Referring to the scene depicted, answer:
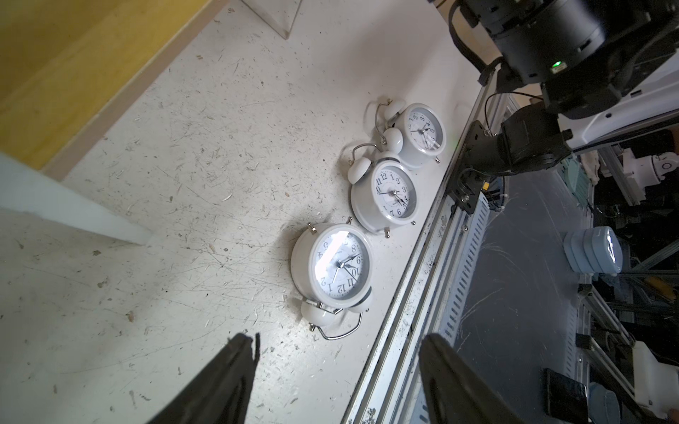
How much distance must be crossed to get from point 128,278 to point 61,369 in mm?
65

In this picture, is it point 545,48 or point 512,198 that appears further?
point 512,198

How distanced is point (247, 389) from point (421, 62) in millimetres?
515

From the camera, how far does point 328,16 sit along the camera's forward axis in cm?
35.2

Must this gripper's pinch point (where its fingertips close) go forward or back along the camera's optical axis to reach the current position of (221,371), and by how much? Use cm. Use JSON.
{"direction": "back", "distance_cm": 2.3}

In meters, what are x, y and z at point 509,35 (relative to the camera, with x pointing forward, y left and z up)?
(0.162, -0.117, 0.113)

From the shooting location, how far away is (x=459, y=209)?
16.44 inches

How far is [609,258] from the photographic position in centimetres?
52.1

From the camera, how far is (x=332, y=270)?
24.7 centimetres

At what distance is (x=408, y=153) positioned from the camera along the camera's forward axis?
339 mm

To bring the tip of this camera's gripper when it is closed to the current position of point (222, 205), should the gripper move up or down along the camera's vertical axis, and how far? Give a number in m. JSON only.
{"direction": "up", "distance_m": 0.056}

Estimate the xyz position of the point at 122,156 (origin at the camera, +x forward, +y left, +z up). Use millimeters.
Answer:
(208, 189, 45)

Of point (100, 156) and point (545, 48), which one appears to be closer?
point (545, 48)

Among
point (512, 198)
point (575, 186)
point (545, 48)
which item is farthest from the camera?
point (575, 186)

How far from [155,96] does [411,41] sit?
0.423m

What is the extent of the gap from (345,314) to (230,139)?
0.227m

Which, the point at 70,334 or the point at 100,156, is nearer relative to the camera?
the point at 70,334

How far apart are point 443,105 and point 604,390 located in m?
0.741

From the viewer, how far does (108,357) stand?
182 millimetres

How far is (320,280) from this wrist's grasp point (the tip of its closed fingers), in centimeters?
14.5

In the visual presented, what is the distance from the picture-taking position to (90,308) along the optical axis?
0.181m

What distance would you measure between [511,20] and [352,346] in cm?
31.1

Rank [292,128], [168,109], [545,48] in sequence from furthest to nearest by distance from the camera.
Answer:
[292,128]
[168,109]
[545,48]

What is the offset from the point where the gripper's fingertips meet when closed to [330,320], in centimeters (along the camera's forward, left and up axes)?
(14.1, 0.8, -5.1)

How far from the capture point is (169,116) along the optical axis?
0.230 m

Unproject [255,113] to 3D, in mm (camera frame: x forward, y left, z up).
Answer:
(272, 95, 106)

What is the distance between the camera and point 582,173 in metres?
0.737
